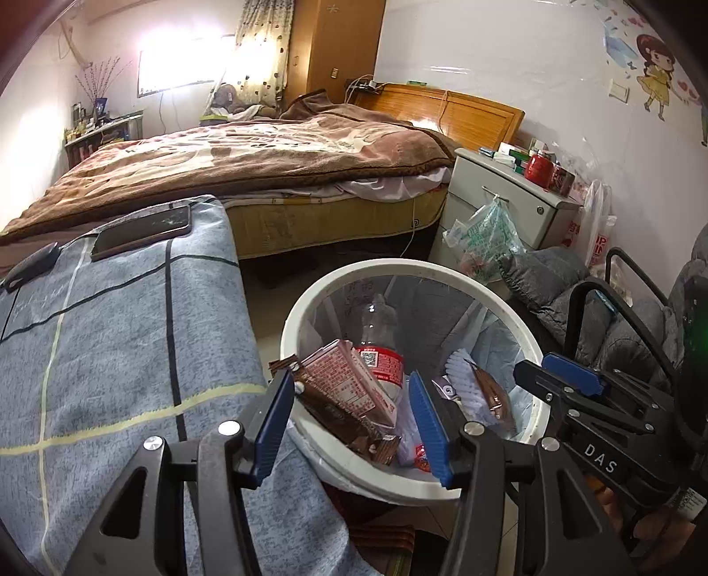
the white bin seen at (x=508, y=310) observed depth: 0.257 m.
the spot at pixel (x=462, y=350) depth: 0.301 m.
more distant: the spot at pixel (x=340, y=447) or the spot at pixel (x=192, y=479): The spot at pixel (x=340, y=447).
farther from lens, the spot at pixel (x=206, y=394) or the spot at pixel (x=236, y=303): The spot at pixel (x=236, y=303).
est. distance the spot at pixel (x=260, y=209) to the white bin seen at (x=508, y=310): 0.627 m.
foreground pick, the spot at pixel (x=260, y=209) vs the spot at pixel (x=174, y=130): The spot at pixel (x=260, y=209).
